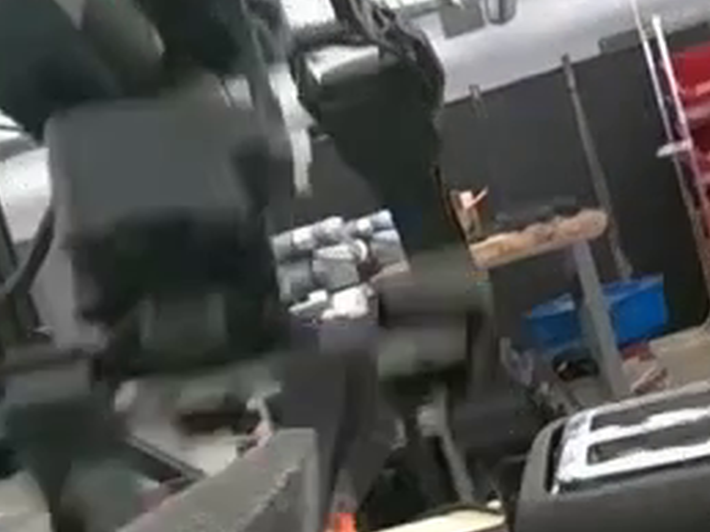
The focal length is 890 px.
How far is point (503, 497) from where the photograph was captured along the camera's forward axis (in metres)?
0.69

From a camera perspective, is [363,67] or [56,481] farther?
[363,67]

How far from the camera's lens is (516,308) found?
357.0cm

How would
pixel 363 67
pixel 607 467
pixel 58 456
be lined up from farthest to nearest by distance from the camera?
pixel 363 67, pixel 607 467, pixel 58 456

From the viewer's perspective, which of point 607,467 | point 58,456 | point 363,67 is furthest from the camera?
point 363,67

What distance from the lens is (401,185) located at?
610 millimetres

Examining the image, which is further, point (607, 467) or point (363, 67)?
point (363, 67)

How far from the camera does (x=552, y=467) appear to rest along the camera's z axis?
361 mm

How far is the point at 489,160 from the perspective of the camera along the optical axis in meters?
4.33

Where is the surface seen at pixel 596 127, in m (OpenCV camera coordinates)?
(1.175, -0.667, 4.233)

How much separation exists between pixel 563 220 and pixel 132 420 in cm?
273.3

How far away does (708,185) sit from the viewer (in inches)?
150.79

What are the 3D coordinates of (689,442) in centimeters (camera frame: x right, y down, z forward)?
(12.6, 6.6, 32.0)

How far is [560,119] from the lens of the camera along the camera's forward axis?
428.9 cm

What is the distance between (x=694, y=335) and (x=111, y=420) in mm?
4044

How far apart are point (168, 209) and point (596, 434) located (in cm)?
21.7

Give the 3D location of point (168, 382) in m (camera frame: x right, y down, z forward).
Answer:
(-0.055, 0.035, 0.270)

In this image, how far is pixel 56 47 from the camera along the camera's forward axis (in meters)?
0.27

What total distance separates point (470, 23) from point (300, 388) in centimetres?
464.5

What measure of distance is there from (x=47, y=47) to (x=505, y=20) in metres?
4.64

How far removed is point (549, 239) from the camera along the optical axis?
9.346 ft

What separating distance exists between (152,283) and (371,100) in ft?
1.15
